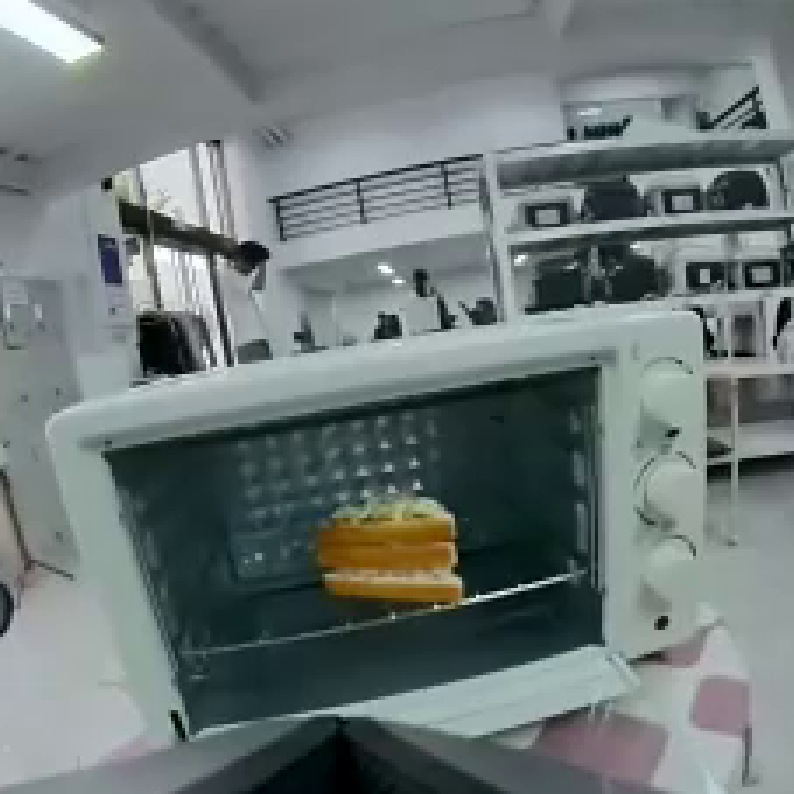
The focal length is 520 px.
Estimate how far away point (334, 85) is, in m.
2.924
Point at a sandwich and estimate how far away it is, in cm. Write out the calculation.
Position in the image: (386, 550)
Opposite edges: (390, 498), (390, 603)
Size in the image = 603 - 498 = 105 px
True size: about 7.8 cm
Distance from the camera = focal length * true size / size in the image = 520 * 7.8 / 105 = 38.6 cm
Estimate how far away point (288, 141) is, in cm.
468.8
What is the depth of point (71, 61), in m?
1.842
